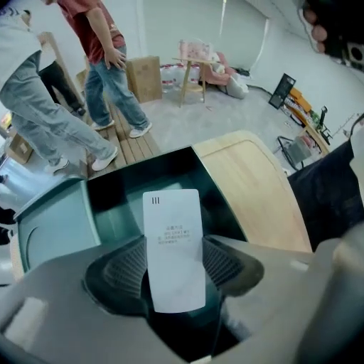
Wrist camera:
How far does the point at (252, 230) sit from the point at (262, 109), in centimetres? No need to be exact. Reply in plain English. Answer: In the real scene, the point at (262, 109) and the point at (252, 230) are separated by 269 cm, point to point.
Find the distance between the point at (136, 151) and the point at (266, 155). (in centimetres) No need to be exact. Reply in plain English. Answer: The direct distance between the point at (136, 151) and the point at (266, 155) works out to 100 cm.
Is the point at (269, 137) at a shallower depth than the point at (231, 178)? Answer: No.
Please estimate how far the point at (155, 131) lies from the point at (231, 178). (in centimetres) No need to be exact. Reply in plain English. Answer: As the crow flies, the point at (155, 131) to the point at (231, 178) is 111 cm.
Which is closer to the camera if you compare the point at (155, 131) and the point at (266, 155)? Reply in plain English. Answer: For the point at (155, 131) versus the point at (266, 155), closer to the camera is the point at (266, 155).
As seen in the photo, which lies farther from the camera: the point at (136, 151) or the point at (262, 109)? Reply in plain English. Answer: From the camera's viewpoint, the farther of the point at (136, 151) and the point at (262, 109) is the point at (262, 109).
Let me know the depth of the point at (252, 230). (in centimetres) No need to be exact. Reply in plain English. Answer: In this image, the depth of the point at (252, 230) is roughly 33 cm.
